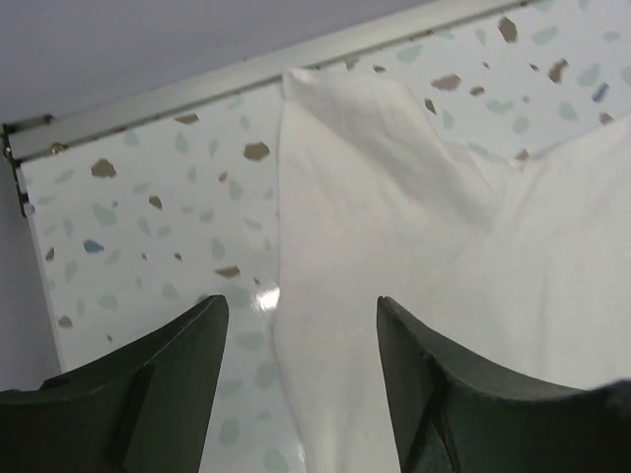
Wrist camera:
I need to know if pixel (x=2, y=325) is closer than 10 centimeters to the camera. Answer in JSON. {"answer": false}
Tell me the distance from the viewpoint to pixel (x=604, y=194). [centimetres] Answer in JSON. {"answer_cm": 26.8}
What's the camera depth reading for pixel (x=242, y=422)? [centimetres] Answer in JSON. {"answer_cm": 26.3}
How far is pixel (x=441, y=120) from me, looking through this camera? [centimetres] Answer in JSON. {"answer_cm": 27.8}
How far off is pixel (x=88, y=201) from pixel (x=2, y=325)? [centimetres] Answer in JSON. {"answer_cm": 10.5}
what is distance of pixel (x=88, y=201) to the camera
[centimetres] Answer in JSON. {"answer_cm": 28.4}
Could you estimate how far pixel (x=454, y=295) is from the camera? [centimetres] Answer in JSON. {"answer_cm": 26.5}
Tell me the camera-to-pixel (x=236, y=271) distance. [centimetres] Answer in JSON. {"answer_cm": 27.4}
